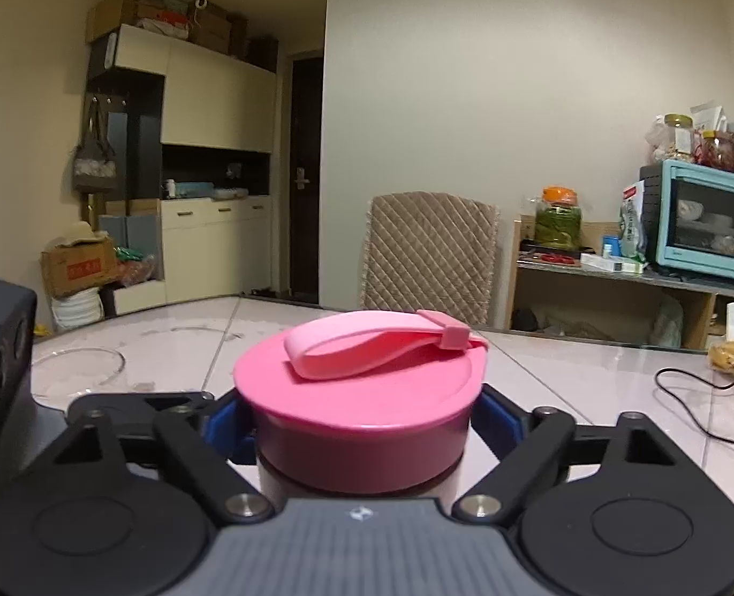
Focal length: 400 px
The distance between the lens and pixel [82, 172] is 1.76 metres.
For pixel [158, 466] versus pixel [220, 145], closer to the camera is pixel [158, 466].
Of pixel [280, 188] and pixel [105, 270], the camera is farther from pixel [280, 188].
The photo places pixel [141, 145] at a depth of 2.01 metres.
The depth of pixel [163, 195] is 2.17 metres.
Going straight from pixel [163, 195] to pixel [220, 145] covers 0.54 metres.
